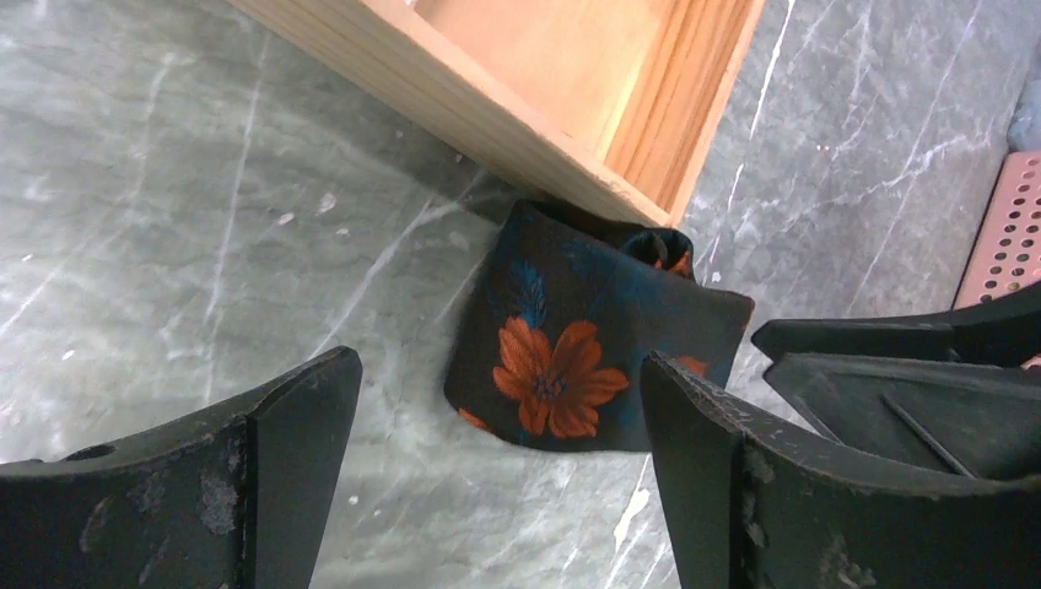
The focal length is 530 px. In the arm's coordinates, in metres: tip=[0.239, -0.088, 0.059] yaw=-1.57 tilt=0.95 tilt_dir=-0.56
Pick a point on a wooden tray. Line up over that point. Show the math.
Wooden tray: pixel (568, 88)
Going straight down, the gripper lands at: (419, 332)
Offset right in the image ≈ 0.061 m
Offset up in the image ≈ 0.092 m
Image right, in the arm's axes = (cos(yaw), sin(yaw)) = (cos(-1.57), sin(-1.57)) = (0.001, -1.000)
Image up, in the arm's axes = (-sin(yaw), cos(yaw)) = (1.000, 0.001)
Move = offset right × image right + offset up × image up = 0.061 × (0.001, -1.000) + 0.092 × (1.000, 0.001) = (0.092, -0.061) m
New position = tip + move = (0.239, -0.088) + (0.092, -0.061) = (0.331, -0.149) m
Length of the move = √(0.092² + (-0.061)²) = 0.110 m
Lined up before the move (within 0.02 m)? 0.110 ≥ 0.02, so no
